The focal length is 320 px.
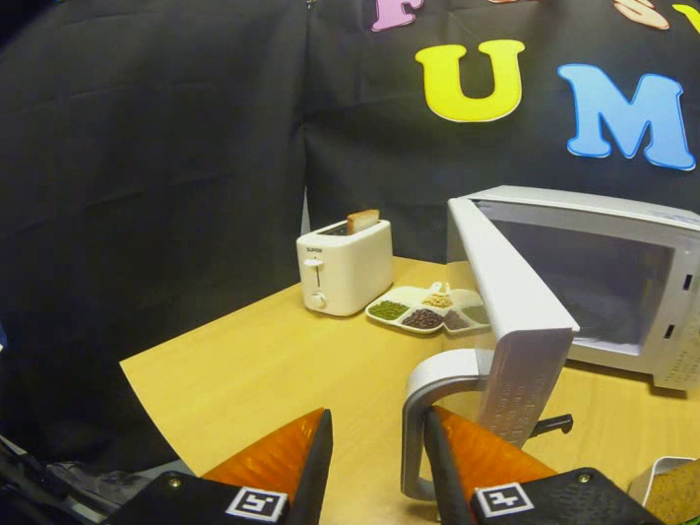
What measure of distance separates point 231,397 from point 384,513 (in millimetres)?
272

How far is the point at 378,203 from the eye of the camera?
95.5 cm

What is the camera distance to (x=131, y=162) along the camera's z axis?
0.657 meters

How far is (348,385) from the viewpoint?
0.403 m

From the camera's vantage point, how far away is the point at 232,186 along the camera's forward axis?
2.895 feet

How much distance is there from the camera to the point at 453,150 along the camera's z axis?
77.6cm

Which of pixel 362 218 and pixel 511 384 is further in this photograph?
pixel 362 218

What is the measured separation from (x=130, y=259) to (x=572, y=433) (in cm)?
98.7

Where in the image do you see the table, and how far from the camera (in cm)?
(290,361), 46.7 cm

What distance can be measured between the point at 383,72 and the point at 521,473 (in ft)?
3.444

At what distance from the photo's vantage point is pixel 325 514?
20.4 centimetres

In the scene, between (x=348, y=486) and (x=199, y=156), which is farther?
(x=199, y=156)

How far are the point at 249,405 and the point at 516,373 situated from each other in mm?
374

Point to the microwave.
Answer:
(665, 302)

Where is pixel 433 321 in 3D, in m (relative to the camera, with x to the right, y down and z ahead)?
(0.141, 0.114, 0.522)

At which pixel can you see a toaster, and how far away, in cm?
[345,264], 55.0 cm

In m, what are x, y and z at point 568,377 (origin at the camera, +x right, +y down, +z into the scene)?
(0.309, 0.185, 0.354)

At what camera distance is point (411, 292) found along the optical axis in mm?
657

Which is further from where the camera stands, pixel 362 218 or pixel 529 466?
pixel 362 218

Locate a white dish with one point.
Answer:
(644,482)

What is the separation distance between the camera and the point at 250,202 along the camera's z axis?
0.935 meters
